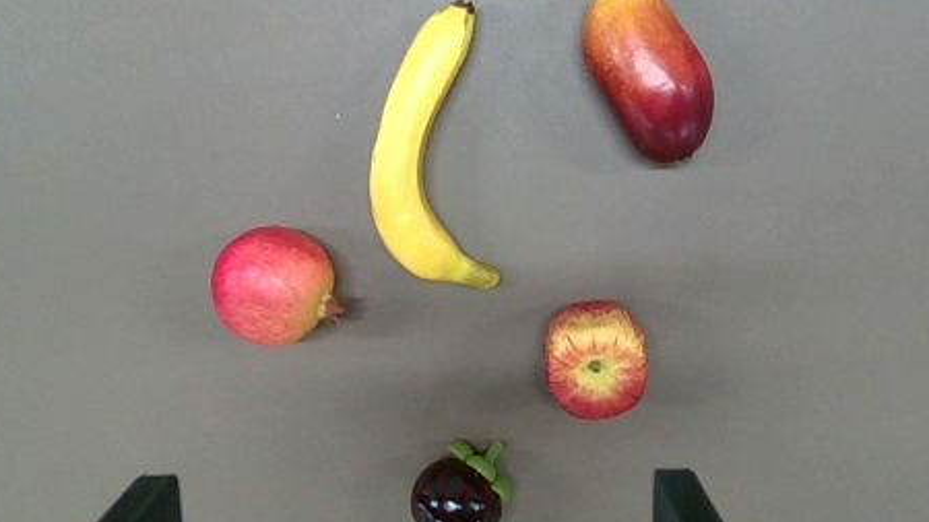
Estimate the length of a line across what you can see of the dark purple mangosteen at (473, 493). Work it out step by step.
True size ~ 6.7 cm
Opposite edges: (411, 493), (510, 493)
Size in the image = 510 - 411 = 99 px
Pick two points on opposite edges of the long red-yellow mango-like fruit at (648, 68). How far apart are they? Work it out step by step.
True size ~ 6.3 cm
Opposite edges: (604, 95), (694, 41)
Size in the image = sqrt((694 - 604)**2 + (95 - 41)**2) = 105 px
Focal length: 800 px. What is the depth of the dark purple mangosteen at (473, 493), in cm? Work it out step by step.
Depth = focal length * true size / size in the image = 800 * 6.7 / 99 = 54.1 cm
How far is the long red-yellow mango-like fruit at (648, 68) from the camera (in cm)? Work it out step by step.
Depth = focal length * true size / size in the image = 800 * 6.3 / 105 = 48.0 cm
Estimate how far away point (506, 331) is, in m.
0.554
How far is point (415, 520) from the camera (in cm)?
53.0
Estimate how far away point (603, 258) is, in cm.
54.4
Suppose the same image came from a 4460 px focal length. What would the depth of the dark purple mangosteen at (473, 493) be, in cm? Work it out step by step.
Depth = focal length * true size / size in the image = 4460 * 6.7 / 99 = 301.8 cm
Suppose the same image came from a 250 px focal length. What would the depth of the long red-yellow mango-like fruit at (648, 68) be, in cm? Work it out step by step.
Depth = focal length * true size / size in the image = 250 * 6.3 / 105 = 15.0 cm
